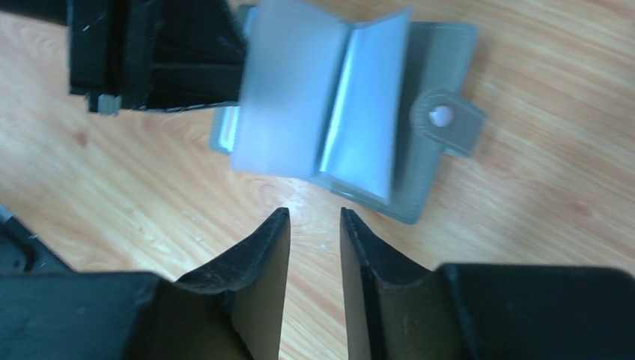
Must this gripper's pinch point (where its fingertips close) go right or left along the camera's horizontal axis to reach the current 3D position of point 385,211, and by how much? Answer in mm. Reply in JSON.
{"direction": "right", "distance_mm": 48}

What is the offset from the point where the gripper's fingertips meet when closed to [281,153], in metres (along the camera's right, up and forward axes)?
(-0.013, 0.033, 0.041)

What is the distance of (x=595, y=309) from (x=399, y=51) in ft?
0.487

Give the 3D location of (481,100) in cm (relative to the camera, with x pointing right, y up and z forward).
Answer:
(9.5, 4.4, 18.1)

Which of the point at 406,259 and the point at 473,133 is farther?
the point at 473,133

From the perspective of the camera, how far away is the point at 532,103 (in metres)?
0.174

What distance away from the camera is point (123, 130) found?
0.268 m

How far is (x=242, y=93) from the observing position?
0.175 m

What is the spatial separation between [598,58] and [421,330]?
0.197 m

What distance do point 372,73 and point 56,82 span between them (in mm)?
292

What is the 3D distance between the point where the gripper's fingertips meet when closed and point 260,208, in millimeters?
89

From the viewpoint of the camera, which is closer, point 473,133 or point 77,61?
point 77,61

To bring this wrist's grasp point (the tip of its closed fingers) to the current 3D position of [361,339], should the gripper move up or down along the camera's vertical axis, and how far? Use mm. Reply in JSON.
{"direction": "down", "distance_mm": 17}

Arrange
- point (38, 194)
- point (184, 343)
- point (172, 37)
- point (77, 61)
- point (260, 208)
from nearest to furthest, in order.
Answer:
point (184, 343) < point (77, 61) < point (172, 37) < point (260, 208) < point (38, 194)

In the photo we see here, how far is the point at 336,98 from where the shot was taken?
0.198 m

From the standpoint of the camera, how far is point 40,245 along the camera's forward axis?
0.311m

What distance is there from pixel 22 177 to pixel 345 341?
0.344m

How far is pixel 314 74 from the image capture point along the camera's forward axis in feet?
0.610

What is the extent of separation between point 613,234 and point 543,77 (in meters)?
0.090

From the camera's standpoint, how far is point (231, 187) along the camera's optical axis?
238 millimetres

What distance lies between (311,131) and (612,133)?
0.159m

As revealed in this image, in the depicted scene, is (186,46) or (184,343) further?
(186,46)

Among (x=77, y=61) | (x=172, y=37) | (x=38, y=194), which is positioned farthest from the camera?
(x=38, y=194)

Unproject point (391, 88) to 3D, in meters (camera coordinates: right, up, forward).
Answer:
(0.040, 0.046, 0.165)

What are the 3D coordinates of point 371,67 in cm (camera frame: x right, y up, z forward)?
(3.2, 6.2, 17.9)

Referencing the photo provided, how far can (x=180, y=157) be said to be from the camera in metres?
0.251

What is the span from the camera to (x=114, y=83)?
0.408ft
